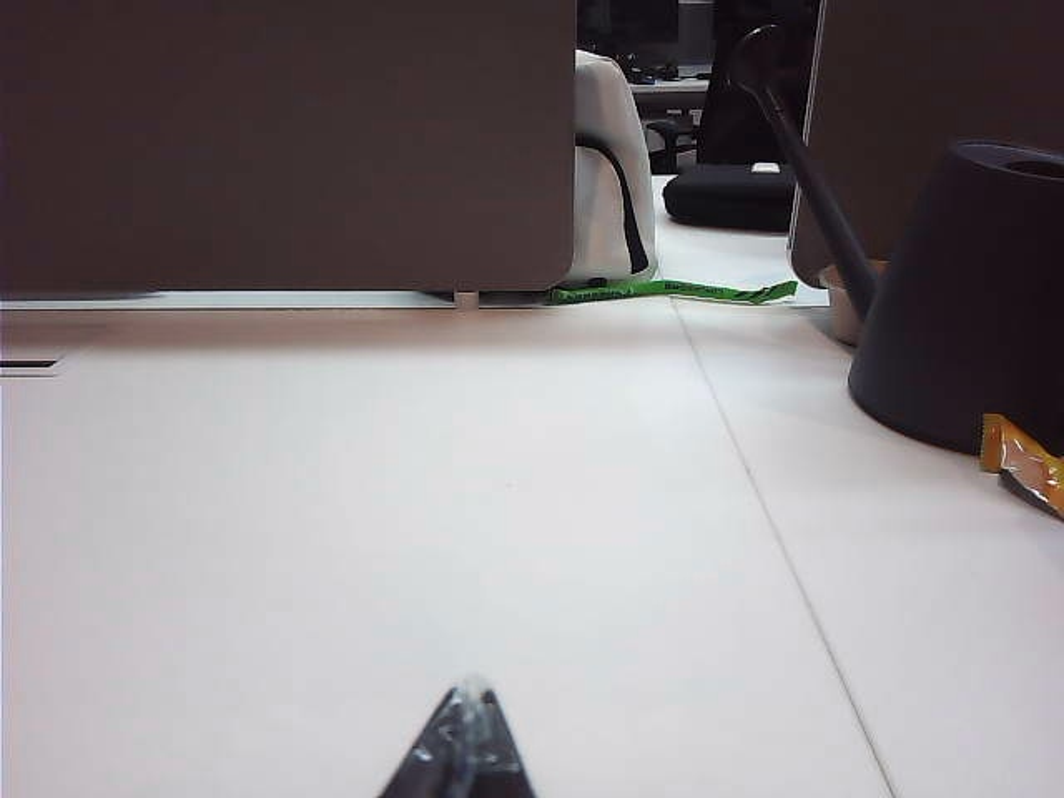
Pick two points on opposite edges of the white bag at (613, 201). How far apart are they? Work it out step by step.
Actual span ≈ 19.5 cm
Edges: (609, 279), (620, 71)
Span in pixels = √((620 − 609)² + (279 − 71)²) = 208 px
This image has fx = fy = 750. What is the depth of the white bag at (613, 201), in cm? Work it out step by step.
Depth = focal length × actual span / span in pixels = 750 × 19.5 / 208 = 70.3 cm
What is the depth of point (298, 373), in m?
0.587
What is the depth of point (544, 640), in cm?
33.2
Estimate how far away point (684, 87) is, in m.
3.676
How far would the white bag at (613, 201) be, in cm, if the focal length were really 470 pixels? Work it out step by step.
Depth = focal length × actual span / span in pixels = 470 × 19.5 / 208 = 44.1 cm
